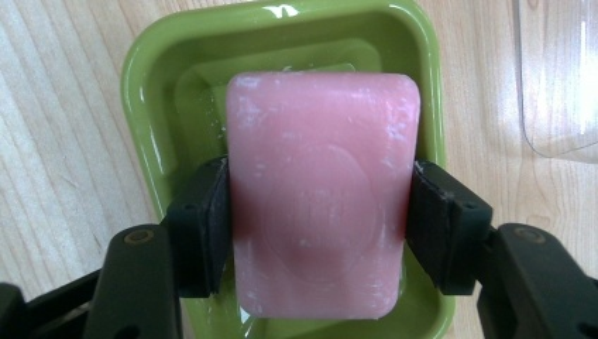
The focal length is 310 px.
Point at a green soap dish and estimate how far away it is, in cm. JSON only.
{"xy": [351, 36], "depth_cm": 10.2}
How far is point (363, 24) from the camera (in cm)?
9.5
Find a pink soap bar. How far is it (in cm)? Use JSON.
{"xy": [322, 126], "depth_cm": 7.0}
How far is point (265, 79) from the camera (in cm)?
7.0
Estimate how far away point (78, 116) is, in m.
0.110
